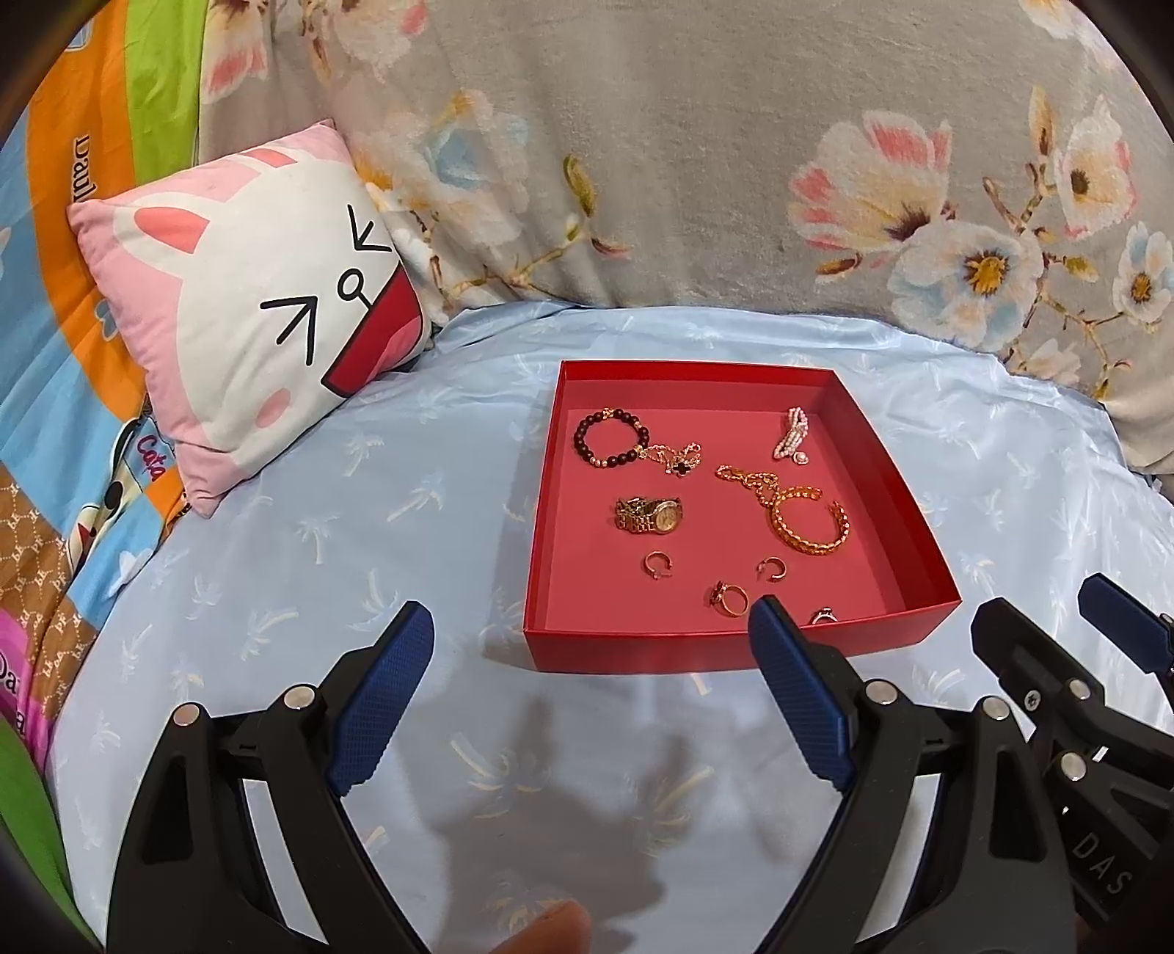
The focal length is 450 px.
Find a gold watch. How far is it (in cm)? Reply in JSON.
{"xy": [652, 514], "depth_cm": 28.2}
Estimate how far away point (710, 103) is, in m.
0.297
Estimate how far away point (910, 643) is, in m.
0.212
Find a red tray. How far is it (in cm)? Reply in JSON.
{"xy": [891, 470], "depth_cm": 26.5}
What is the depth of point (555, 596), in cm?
25.9
